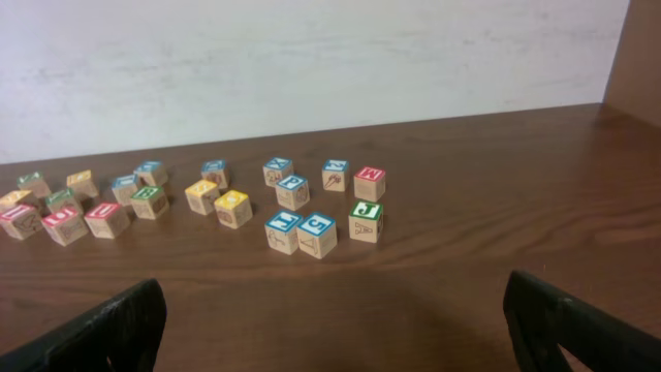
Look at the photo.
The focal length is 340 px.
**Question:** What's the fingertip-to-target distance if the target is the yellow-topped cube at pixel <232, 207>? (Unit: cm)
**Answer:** 30.1 centimeters.

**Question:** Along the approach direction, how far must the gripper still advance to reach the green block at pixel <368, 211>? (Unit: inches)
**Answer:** 9.3 inches.

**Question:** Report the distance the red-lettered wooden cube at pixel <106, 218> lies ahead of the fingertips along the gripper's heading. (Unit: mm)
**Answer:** 256 millimeters.

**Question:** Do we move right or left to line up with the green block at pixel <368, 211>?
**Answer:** Right.

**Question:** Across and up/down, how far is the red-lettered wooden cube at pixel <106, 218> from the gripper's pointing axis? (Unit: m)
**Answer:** Left by 0.254 meters, down by 0.122 meters.

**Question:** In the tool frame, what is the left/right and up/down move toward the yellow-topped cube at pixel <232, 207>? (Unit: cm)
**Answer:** Left by 10.8 centimeters, down by 10.9 centimeters.

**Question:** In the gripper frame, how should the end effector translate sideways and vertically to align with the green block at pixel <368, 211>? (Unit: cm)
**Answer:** Right by 4.1 centimeters, down by 10.0 centimeters.

